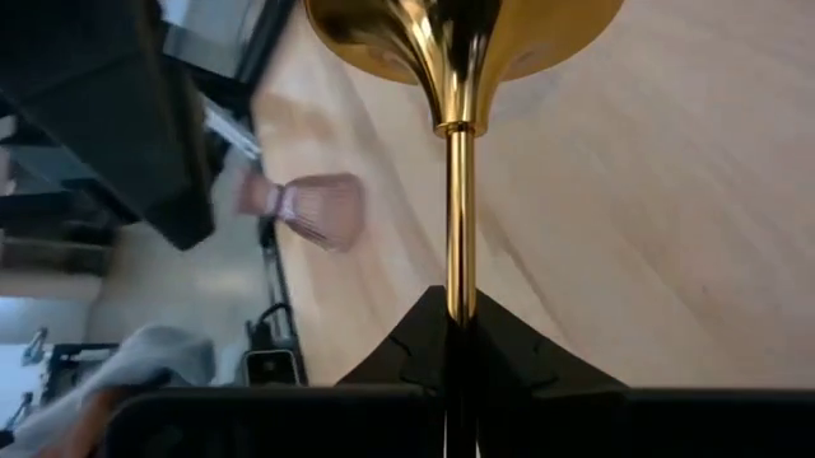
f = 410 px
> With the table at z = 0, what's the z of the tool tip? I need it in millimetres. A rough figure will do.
99
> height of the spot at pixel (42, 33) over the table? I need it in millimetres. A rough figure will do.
190
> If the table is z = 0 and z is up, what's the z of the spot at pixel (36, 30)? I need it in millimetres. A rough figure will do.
192
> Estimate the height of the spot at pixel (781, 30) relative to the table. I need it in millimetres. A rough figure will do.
0
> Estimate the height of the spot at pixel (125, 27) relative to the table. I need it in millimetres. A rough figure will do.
176
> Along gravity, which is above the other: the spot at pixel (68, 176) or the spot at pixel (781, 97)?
spot at pixel (68, 176)
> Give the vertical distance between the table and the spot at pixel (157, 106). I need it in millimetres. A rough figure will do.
168
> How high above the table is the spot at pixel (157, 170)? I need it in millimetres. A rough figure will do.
165
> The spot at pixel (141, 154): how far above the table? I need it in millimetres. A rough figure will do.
169
